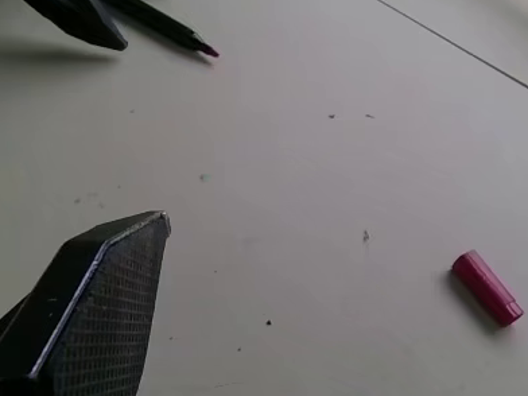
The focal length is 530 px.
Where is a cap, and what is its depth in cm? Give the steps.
Pixel: (486, 288)
Endpoints: (459, 256), (515, 321)
Size in pixels = √((515 - 459)² + (321 - 256)²) = 86 px
Physical size ≈ 3.3 cm
Depth = focal length · physical size / size in pixels = 530 · 3.3 / 86 = 20.3 cm
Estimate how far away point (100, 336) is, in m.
0.070
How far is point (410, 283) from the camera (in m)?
0.214
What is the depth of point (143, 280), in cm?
9.0
